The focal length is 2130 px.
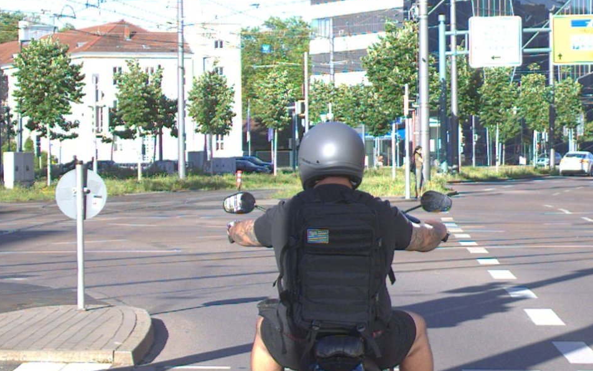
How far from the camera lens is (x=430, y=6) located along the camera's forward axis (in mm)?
71422

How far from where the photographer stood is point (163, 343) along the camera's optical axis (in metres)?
15.5

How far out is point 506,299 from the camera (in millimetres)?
20484

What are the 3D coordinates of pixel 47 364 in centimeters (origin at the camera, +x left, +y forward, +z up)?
(165, 1427, -118)

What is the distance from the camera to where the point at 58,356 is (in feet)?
47.2

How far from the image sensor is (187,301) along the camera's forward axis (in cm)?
1999

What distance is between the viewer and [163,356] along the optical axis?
49.2 feet

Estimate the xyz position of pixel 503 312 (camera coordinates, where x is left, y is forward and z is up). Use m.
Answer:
(-1.84, 18.87, -1.12)

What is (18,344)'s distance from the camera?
48.2 ft

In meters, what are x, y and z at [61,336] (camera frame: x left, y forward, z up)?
(1.66, 15.22, -1.06)

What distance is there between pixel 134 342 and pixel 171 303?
5008mm

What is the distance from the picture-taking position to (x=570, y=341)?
1640 cm

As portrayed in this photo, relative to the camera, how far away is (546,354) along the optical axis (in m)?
15.4
